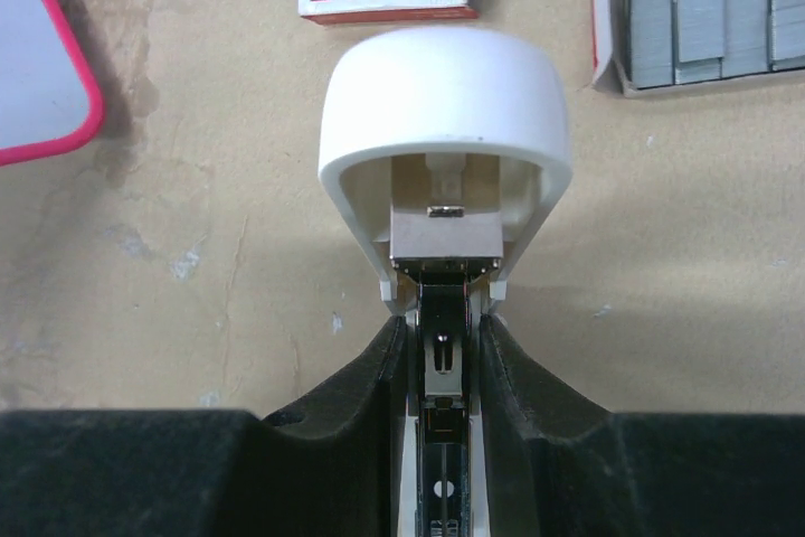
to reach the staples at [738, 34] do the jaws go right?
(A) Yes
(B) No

A

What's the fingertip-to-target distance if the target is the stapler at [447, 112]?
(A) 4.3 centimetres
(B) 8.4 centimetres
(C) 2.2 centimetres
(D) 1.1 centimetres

B

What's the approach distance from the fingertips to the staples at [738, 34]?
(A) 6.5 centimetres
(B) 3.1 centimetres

A

